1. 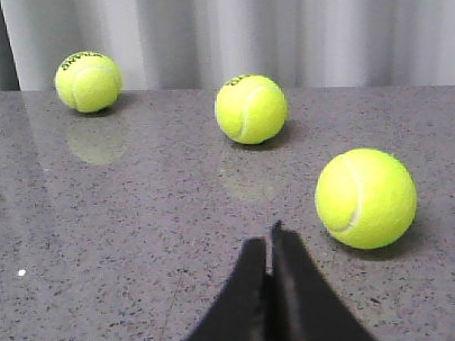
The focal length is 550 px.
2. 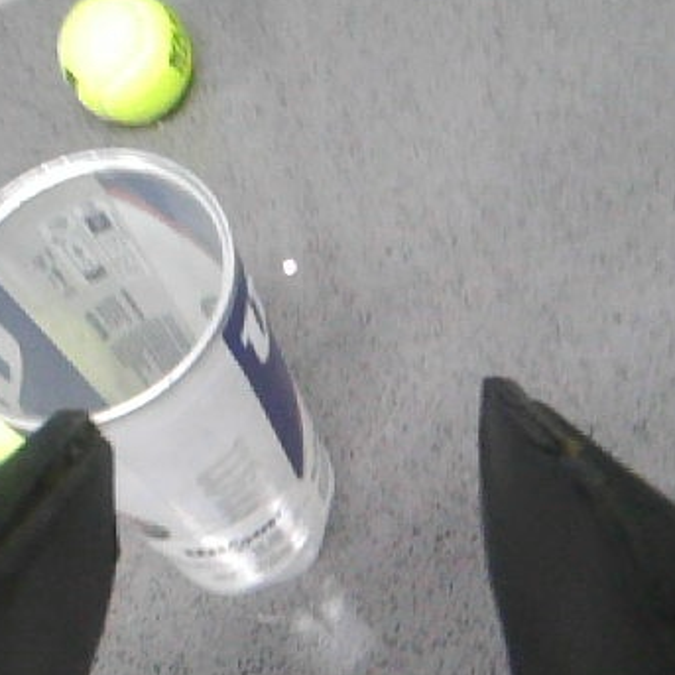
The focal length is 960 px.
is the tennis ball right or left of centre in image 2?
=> left
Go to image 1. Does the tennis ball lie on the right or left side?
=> right
